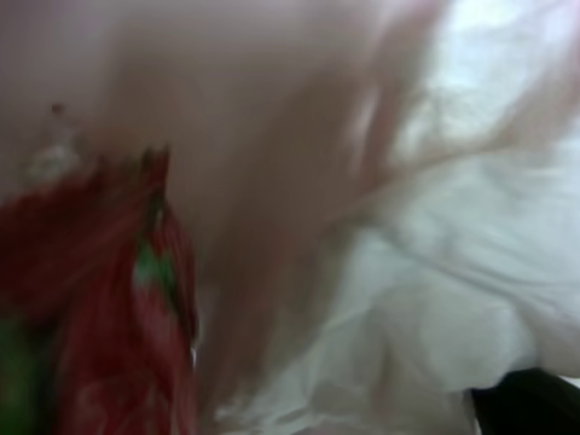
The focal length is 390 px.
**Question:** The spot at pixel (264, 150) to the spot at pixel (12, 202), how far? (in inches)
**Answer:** Somewhere around 2.2 inches.

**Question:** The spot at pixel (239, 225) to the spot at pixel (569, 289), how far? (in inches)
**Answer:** Somewhere around 3.4 inches.

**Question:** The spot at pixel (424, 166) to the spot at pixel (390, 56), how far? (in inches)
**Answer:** Somewhere around 1.0 inches.

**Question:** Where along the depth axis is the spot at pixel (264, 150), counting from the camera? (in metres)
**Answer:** Somewhere near 0.090 metres.

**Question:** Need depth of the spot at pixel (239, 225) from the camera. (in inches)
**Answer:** Close to 3.7 inches.

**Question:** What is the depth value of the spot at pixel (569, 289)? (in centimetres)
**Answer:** 10.2 centimetres, roughly.

